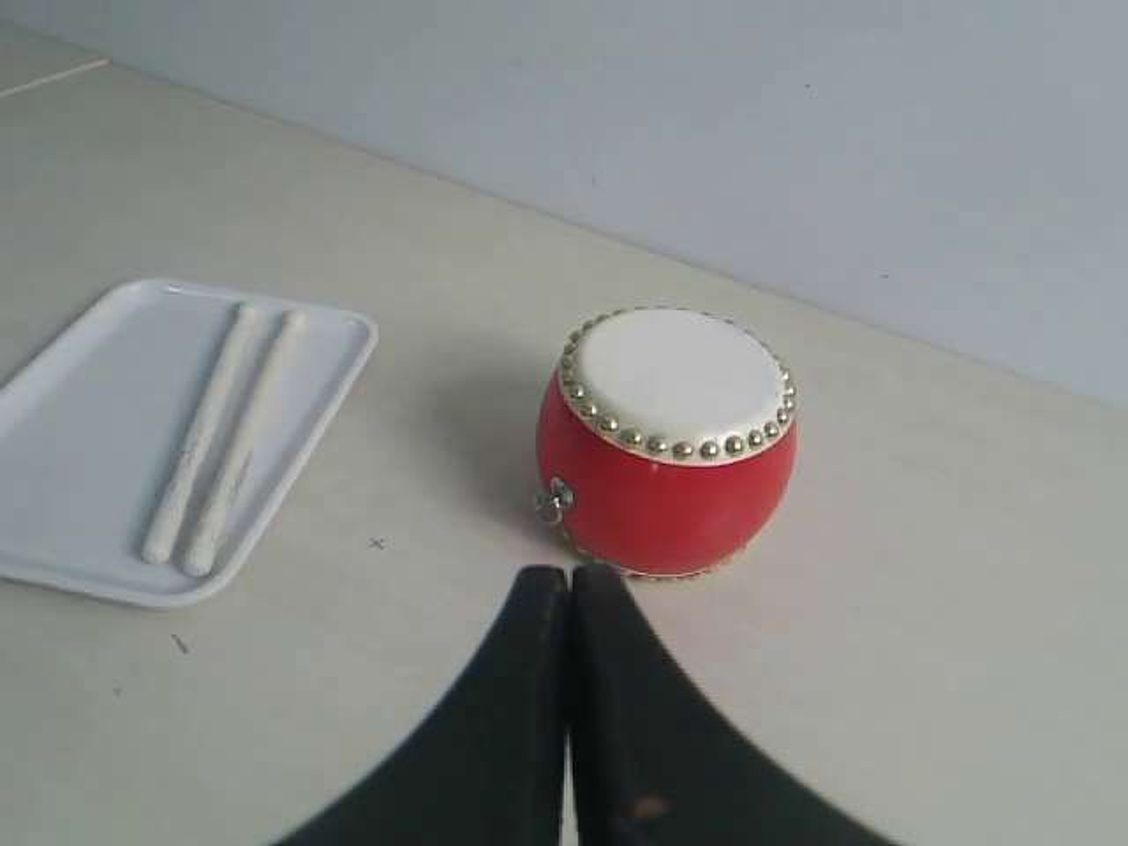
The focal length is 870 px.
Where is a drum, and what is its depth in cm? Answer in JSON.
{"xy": [665, 474], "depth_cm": 40.5}
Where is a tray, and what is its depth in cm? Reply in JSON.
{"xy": [89, 408], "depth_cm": 52.9}
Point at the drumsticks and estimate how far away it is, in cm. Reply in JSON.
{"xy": [240, 441], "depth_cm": 51.1}
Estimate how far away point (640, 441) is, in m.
0.403
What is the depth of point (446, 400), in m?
0.560
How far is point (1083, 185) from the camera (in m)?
0.526
